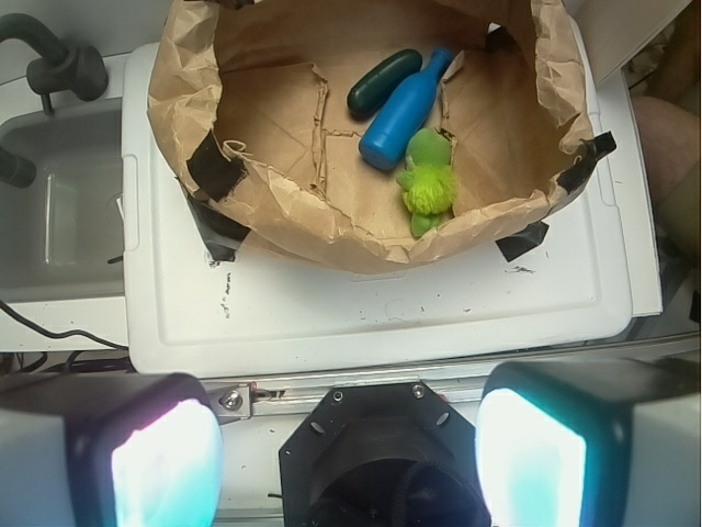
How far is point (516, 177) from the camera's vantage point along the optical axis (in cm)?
29.1

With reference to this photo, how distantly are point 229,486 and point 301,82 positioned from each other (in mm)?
343

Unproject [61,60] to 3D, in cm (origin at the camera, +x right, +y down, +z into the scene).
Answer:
(-23.6, -18.0, 28.7)

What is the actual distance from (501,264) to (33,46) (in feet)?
1.39

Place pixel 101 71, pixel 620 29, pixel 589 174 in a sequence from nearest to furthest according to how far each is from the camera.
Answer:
pixel 589 174
pixel 620 29
pixel 101 71

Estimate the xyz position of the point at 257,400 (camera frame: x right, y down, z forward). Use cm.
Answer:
(-6.1, 10.5, 28.7)

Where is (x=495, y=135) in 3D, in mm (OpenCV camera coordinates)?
(135, -111, 296)

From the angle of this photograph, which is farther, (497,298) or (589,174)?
(497,298)

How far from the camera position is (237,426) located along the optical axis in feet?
0.97

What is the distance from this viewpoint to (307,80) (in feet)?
0.97

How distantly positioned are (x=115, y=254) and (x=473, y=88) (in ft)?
1.21

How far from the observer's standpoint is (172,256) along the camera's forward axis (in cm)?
29.9

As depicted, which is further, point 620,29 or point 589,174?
point 620,29

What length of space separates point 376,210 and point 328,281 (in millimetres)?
70

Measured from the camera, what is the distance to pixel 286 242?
0.19 meters

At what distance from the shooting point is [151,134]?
1.011 feet

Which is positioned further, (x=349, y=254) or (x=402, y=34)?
(x=402, y=34)

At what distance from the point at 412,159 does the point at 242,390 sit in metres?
0.22

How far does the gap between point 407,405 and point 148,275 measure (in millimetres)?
233

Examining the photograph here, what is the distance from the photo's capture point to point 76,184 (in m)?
0.37

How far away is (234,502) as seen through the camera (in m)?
0.29

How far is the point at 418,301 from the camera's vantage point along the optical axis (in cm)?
28.9

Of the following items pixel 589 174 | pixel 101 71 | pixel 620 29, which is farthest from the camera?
pixel 101 71
